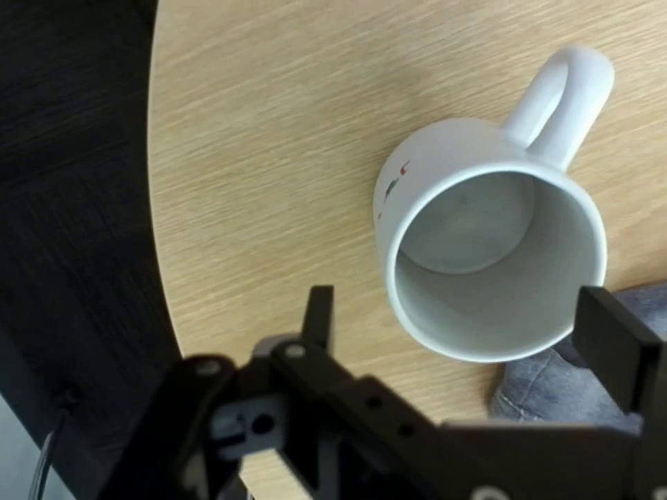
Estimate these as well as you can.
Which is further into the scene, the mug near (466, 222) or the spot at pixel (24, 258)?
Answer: the spot at pixel (24, 258)
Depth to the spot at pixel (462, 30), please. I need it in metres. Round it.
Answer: 0.27 m
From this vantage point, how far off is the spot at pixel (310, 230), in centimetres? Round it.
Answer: 31 cm
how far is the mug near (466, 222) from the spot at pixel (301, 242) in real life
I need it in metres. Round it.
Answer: 0.10 m
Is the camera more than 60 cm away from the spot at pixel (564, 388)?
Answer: nope
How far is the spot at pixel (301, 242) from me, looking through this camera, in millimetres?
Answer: 317 mm
